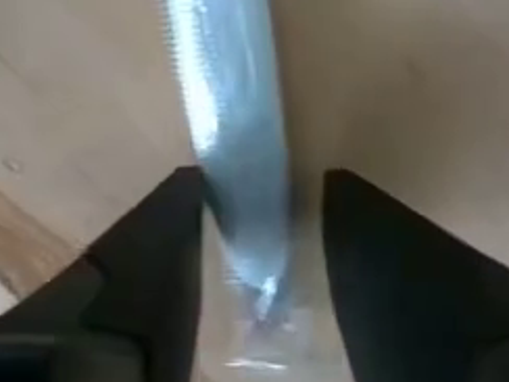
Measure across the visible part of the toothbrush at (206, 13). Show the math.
Physical size: about 1.4 cm
Endpoints: (167, 21), (268, 3)
Size in the image = sqrt((268 - 167)^2 + (21 - 3)^2) = 103 px
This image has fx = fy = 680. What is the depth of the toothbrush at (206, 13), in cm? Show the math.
Distance from the camera = focal length * physical size / size in the image = 680 * 1.4 / 103 = 9.2 cm
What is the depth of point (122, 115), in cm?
10.8
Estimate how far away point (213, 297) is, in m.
0.116
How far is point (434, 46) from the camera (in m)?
0.101
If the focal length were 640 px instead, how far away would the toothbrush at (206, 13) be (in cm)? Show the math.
Distance from the camera = focal length * physical size / size in the image = 640 * 1.4 / 103 = 8.7 cm
